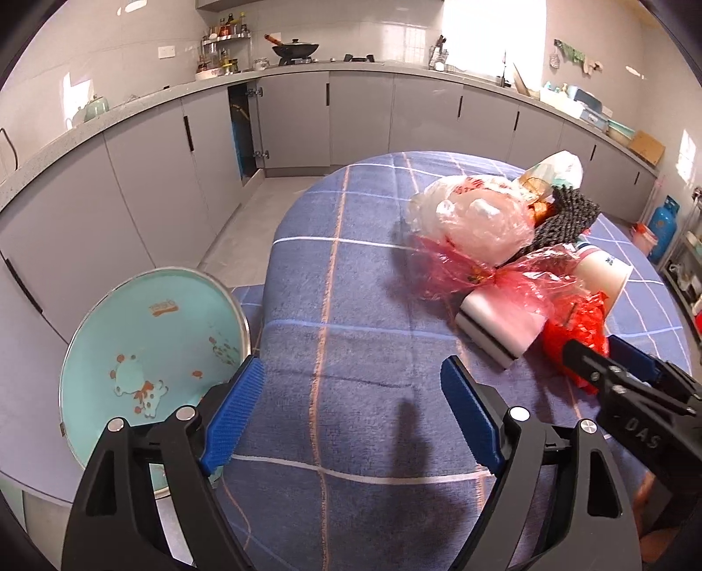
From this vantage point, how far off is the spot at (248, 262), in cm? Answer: Approximately 113.9cm
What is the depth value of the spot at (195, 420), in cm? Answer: Approximately 6.4cm
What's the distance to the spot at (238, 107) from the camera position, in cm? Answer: Approximately 134.7cm
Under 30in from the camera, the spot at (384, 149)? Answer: No
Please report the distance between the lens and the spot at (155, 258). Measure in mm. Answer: Approximately 714mm
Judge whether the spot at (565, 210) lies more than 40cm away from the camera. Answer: No
